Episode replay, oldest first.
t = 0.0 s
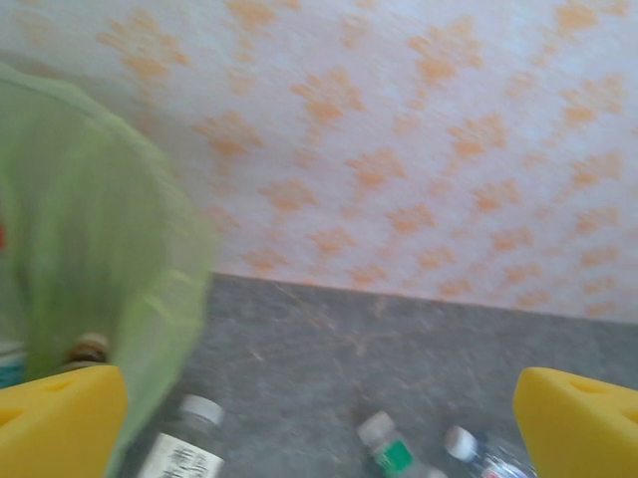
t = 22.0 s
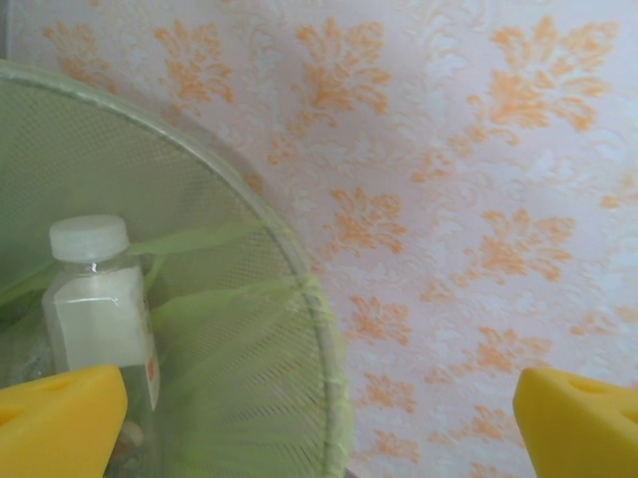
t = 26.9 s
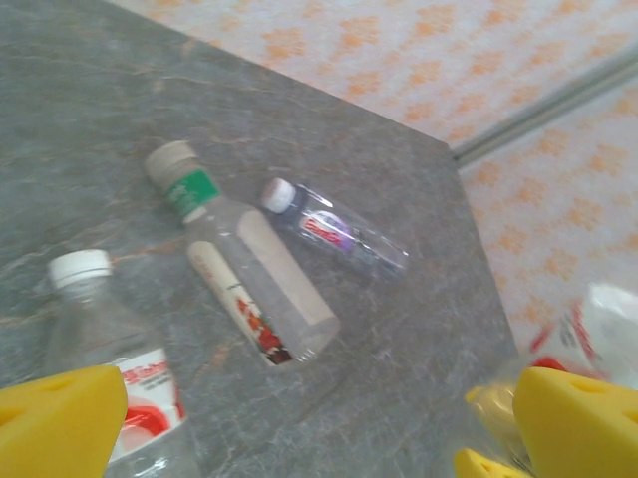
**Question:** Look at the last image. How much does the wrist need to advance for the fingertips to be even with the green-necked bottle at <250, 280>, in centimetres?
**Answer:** 18.6

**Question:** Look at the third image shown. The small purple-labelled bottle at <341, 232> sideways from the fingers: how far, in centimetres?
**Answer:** right 2.2

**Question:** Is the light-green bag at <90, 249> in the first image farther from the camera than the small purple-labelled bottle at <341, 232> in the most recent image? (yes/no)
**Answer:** no

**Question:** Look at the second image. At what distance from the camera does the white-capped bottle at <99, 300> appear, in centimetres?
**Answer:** 21.2

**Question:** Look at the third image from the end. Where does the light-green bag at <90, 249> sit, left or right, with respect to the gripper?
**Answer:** left

